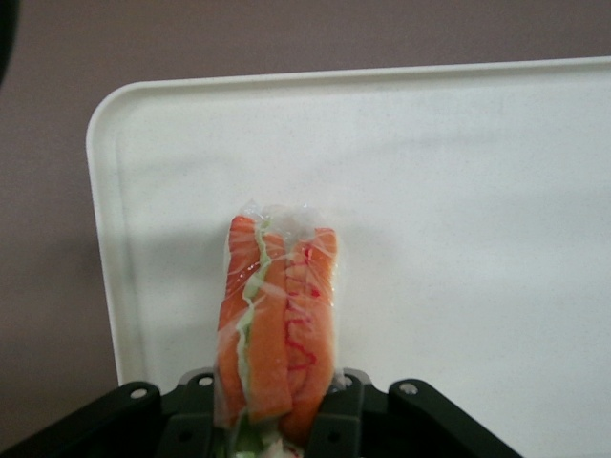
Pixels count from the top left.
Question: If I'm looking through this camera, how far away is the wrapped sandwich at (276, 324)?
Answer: 4.6 inches

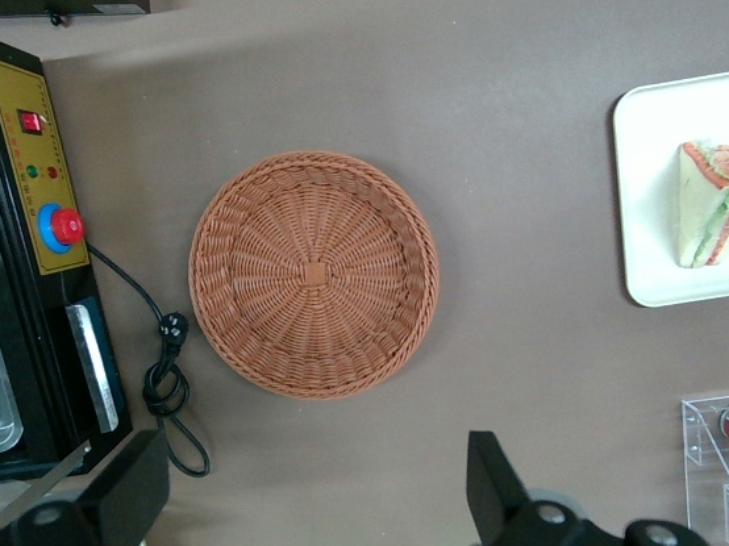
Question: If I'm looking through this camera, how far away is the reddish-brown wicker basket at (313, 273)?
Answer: 24.8 inches

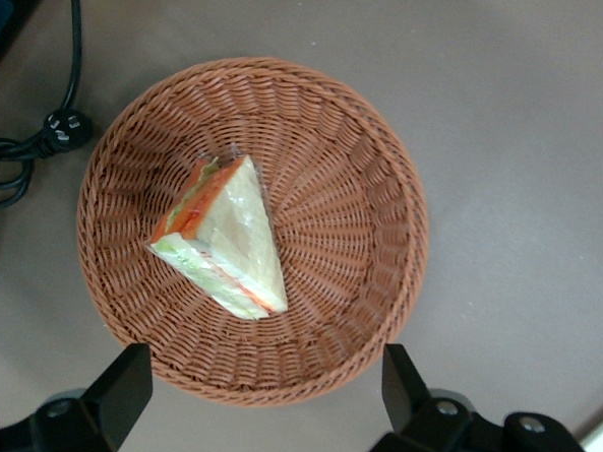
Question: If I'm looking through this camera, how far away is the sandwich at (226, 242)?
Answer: 10.6 inches

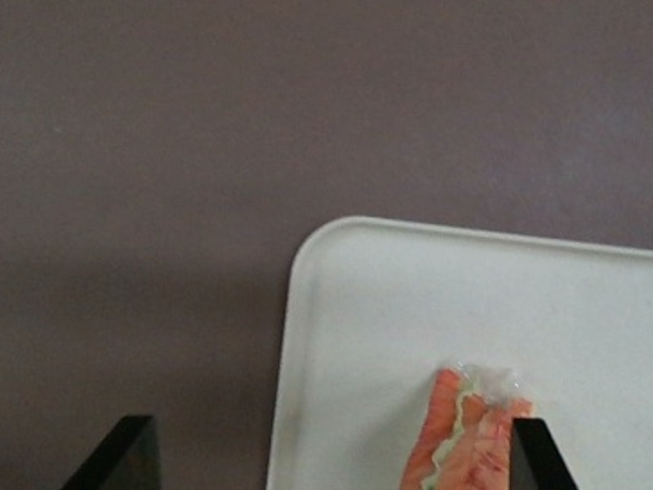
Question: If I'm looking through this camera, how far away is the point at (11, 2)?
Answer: 14.8 inches

